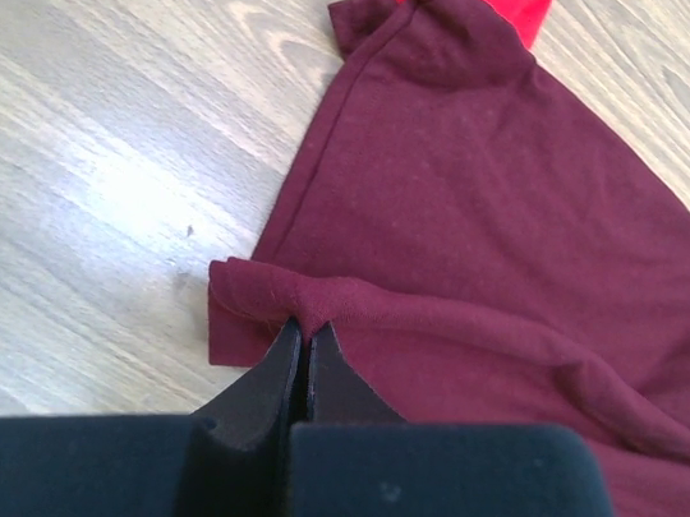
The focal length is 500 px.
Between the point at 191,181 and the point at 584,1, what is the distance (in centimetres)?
27.8

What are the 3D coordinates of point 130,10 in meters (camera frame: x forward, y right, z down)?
(0.230, -0.100, -0.115)

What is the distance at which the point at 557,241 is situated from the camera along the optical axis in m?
0.31

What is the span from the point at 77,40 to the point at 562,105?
266 millimetres

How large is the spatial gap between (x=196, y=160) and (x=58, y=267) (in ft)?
0.26

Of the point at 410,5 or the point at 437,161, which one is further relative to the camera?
the point at 437,161

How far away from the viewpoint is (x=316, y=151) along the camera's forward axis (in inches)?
10.15

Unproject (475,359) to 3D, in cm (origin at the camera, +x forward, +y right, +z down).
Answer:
(28.1, 7.3, 5.6)

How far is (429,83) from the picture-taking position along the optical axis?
0.28m

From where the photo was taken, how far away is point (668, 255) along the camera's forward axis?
0.34 metres

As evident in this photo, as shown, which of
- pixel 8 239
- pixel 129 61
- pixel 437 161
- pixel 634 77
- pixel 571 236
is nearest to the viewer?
pixel 8 239

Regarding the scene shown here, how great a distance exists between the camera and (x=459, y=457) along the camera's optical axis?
0.105 ft

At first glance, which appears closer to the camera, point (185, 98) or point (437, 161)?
point (185, 98)

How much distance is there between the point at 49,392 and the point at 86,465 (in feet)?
0.71

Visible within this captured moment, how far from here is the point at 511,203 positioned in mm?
296

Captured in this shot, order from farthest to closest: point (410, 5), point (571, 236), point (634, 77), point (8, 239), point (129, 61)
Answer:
point (634, 77)
point (571, 236)
point (410, 5)
point (129, 61)
point (8, 239)

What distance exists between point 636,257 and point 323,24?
0.24 metres

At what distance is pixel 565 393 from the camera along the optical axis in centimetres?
29.9

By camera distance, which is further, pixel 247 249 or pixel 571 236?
pixel 571 236

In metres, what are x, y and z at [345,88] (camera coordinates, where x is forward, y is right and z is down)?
(0.262, 0.000, -0.089)

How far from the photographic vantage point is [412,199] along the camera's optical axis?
274 mm

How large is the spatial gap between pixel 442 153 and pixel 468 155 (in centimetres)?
1.6

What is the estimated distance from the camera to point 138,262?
227mm
